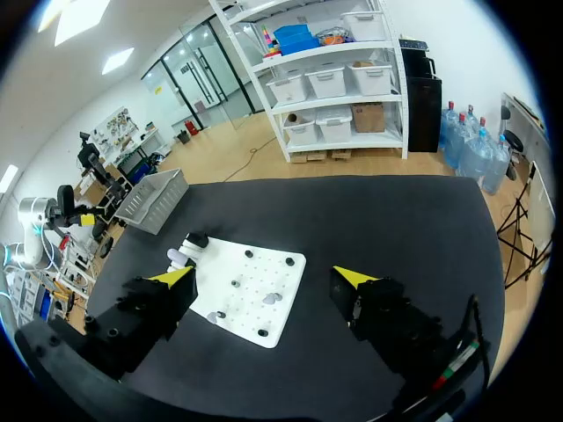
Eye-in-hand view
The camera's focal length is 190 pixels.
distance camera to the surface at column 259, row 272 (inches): 11.7
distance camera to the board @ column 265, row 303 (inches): 10.1
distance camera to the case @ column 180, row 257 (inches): 12.6
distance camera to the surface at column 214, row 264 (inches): 13.5
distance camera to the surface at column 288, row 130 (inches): 62.5
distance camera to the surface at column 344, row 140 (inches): 58.1
